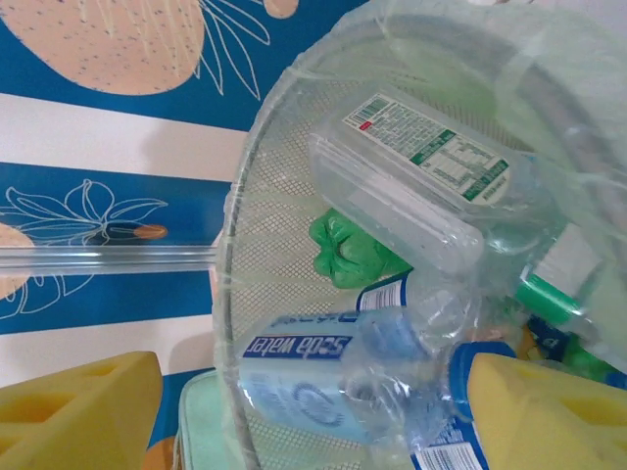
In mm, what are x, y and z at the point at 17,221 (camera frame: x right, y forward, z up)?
(-463, 599, 21)

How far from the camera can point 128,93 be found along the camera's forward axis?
16.82 inches

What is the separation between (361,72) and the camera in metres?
0.185

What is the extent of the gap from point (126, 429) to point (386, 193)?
0.427 feet

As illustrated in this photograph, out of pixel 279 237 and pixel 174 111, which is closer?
pixel 279 237

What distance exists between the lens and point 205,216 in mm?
720

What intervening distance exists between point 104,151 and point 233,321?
13.62 inches

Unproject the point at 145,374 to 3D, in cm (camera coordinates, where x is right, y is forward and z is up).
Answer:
(-3.7, 8.6, -3.1)

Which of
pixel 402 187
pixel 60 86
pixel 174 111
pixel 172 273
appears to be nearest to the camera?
pixel 402 187

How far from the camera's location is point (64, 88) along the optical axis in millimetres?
403

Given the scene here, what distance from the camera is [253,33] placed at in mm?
394

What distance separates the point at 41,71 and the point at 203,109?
0.540 ft

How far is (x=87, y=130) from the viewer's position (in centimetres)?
46.4

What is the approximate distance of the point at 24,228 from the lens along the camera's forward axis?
0.621m

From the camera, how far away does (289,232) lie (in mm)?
302

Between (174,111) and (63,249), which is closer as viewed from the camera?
(174,111)

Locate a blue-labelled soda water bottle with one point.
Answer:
(323, 377)

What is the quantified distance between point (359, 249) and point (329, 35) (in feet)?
0.444
